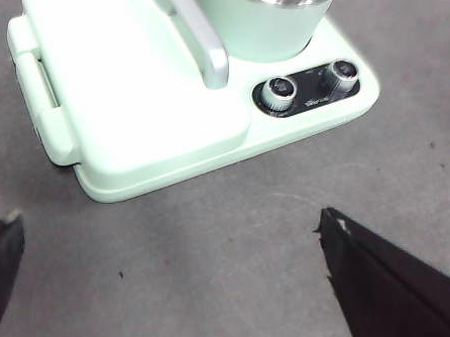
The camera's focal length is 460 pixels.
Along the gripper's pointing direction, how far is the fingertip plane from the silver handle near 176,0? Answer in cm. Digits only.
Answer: 35.9
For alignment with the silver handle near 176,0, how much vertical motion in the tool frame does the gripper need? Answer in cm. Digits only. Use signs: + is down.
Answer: -1.8
